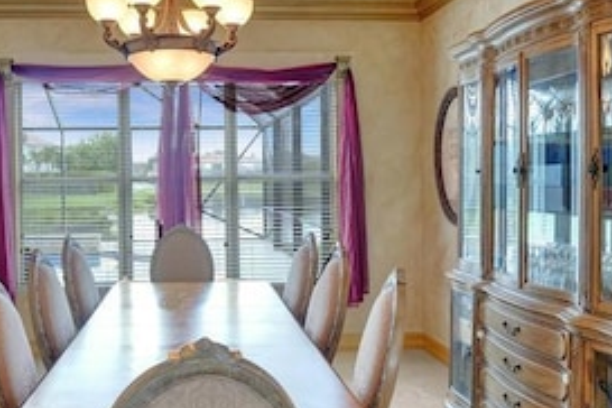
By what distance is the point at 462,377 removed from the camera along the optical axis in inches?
145

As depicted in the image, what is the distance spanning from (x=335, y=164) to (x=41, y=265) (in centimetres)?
295

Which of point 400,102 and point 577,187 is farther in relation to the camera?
point 400,102

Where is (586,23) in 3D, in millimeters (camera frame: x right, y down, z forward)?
(1031, -686, 2645)

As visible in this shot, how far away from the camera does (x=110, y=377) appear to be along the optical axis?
198 cm

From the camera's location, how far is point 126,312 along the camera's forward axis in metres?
2.87

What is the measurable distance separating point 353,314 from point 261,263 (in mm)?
817

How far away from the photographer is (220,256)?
17.0ft

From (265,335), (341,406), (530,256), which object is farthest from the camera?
(530,256)

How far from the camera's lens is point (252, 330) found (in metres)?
2.63

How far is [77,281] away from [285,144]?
2.36 meters

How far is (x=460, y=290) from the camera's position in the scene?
3.64 m

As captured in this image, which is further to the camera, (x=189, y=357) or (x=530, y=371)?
(x=530, y=371)

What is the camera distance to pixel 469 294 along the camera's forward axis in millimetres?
3524

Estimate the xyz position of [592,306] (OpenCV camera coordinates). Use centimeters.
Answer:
(104, 38, 266)

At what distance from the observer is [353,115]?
5.08m

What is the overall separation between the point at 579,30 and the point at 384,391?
1.63 metres

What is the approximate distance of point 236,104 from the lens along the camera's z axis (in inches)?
198

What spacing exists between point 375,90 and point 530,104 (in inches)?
85.5

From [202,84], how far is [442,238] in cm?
212

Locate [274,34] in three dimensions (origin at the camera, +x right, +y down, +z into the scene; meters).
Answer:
(-0.27, -1.31, 5.02)

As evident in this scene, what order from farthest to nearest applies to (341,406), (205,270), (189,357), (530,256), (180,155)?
(180,155) > (205,270) > (530,256) > (341,406) > (189,357)

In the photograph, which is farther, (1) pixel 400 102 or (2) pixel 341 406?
(1) pixel 400 102
